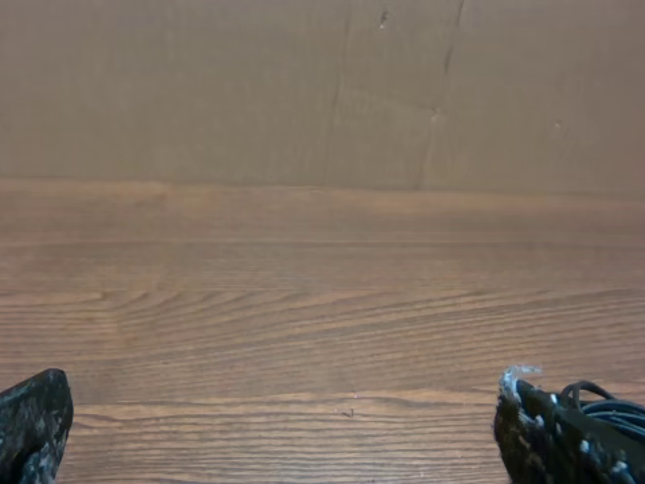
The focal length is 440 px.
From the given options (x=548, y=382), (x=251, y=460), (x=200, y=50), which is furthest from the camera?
(x=200, y=50)

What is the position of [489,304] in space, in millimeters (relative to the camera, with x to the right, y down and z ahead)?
(160, 60, 433)

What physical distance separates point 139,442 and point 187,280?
0.172 metres

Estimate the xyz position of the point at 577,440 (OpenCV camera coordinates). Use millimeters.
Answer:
(41, 32, 73)

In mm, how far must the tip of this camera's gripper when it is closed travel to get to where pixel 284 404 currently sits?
217

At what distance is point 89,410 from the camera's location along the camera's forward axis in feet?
0.881

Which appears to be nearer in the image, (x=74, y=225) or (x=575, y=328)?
(x=575, y=328)

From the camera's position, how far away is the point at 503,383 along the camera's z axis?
34.0cm

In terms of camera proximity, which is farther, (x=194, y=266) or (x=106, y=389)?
(x=194, y=266)

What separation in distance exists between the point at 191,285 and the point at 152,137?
263 millimetres

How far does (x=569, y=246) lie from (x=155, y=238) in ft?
1.629

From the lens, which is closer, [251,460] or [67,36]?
[251,460]

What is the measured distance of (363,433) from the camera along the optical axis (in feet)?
0.939

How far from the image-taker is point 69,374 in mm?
291

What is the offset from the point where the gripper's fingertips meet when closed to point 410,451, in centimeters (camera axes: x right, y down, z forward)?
(6.3, 9.8, 18.5)

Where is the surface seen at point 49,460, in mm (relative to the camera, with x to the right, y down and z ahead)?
(-55, 44, 82)

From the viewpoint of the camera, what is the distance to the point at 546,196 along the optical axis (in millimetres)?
706

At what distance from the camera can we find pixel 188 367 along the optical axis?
31.1 cm

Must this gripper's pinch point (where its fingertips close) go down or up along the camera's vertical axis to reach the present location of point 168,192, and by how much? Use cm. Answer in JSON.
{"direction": "up", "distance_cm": 9.8}

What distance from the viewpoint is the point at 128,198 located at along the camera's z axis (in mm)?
532

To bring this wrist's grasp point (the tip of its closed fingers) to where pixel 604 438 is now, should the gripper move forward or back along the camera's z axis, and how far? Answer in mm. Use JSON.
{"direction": "back", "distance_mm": 25}

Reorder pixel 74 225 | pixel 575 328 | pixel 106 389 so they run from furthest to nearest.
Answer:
1. pixel 74 225
2. pixel 575 328
3. pixel 106 389

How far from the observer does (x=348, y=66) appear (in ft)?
1.868

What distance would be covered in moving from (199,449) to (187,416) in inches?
1.04

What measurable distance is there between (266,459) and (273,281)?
7.27 inches

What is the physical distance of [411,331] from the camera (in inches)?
15.06

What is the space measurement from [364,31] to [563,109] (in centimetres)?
32.6
